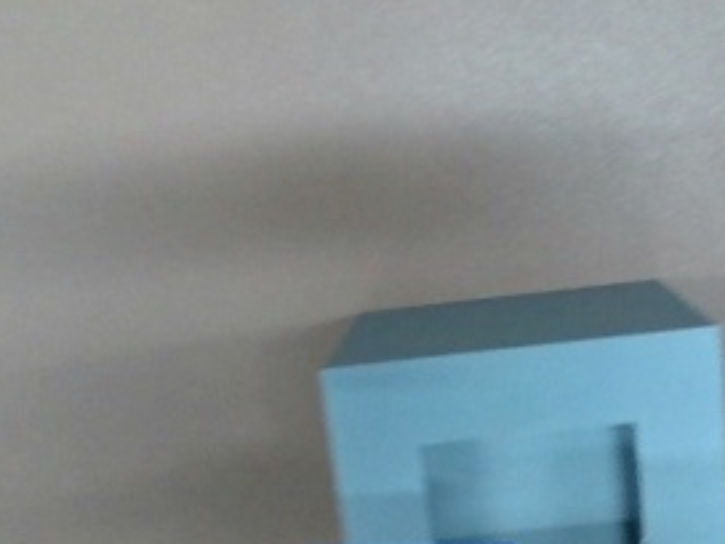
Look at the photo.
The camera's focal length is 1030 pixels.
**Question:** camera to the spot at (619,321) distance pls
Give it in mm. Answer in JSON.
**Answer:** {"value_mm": 244}

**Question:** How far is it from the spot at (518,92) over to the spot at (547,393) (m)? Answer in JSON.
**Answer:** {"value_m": 0.107}

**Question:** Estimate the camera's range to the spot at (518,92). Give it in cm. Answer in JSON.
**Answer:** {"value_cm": 30.2}

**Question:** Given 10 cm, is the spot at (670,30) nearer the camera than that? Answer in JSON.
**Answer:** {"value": false}

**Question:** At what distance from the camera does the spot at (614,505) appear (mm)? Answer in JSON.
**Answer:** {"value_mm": 236}

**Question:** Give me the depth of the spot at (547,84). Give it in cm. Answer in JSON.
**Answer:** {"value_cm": 30.0}

